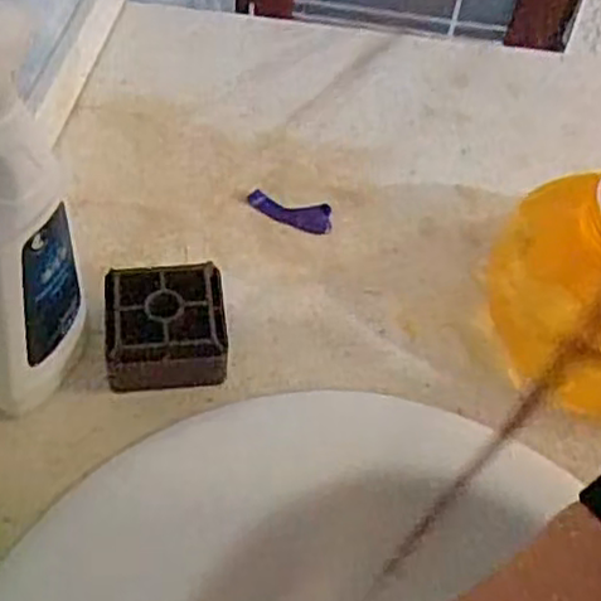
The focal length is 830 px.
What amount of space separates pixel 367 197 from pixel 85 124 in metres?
0.265

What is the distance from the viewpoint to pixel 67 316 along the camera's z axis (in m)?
0.517

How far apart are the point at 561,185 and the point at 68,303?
13.43 inches

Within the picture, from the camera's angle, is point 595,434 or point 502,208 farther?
point 502,208

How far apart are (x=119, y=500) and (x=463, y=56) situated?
527 mm

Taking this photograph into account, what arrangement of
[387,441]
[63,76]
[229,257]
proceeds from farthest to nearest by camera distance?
1. [63,76]
2. [229,257]
3. [387,441]

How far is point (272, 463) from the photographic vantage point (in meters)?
0.534

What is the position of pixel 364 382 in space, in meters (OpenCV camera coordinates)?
(0.043, 0.054, 0.572)

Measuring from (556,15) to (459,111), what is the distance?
126.6cm

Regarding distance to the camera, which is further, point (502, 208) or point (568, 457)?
point (502, 208)

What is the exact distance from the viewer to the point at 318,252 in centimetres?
64.6

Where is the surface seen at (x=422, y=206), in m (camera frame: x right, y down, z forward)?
(0.099, -0.078, 0.684)

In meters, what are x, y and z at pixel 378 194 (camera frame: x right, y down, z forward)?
(0.064, -0.088, 0.691)

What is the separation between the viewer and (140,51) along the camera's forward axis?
0.809 metres

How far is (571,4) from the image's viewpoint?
5.966 feet

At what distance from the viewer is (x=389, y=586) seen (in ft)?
1.757

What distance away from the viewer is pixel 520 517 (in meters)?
0.545

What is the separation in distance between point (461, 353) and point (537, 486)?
100mm

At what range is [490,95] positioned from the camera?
2.532ft

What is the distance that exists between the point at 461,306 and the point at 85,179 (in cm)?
32.3

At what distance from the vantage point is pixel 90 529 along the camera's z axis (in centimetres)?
49.7

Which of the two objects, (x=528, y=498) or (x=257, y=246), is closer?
(x=528, y=498)

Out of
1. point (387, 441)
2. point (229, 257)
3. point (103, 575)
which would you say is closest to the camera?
point (103, 575)
